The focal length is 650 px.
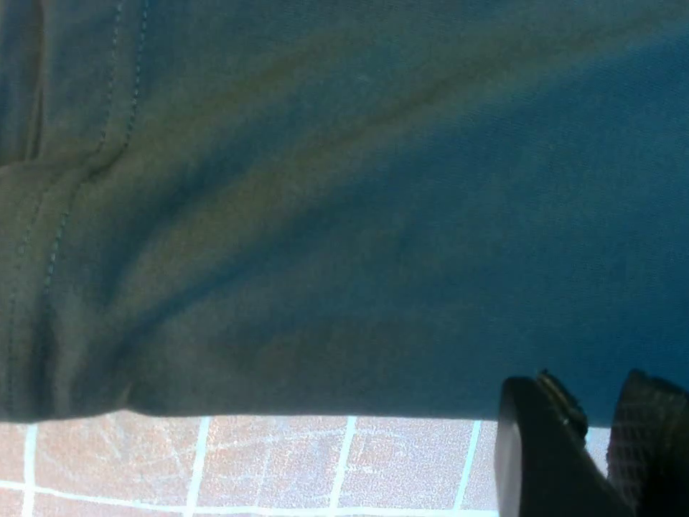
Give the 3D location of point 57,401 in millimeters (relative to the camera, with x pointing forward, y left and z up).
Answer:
(177, 78, -39)

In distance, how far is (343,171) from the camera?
18.0 centimetres

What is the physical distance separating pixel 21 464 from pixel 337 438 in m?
0.097

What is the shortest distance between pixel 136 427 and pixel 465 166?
0.416 ft

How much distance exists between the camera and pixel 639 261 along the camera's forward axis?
0.674 feet

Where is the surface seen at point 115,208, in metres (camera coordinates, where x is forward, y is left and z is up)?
(0.168, 0.059, 0.013)

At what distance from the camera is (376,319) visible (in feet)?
0.631

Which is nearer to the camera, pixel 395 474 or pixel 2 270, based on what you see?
pixel 2 270

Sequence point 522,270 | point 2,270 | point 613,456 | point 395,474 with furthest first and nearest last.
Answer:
1. point 395,474
2. point 522,270
3. point 2,270
4. point 613,456

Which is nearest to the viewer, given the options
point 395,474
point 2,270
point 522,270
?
point 2,270

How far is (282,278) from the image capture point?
0.605ft

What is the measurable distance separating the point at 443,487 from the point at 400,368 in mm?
69

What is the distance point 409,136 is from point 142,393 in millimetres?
104

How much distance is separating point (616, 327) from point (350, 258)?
89 millimetres

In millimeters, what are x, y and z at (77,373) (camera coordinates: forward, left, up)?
(174, 72, -31)

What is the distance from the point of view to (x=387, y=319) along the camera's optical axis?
0.193 metres

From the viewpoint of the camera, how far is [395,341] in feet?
0.639

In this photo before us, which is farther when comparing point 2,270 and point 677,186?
point 677,186

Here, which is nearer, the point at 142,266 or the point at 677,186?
the point at 142,266

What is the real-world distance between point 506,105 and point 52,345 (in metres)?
0.141

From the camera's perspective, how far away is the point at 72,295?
0.553ft

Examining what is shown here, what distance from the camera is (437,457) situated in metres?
0.234

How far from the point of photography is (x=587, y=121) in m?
0.195
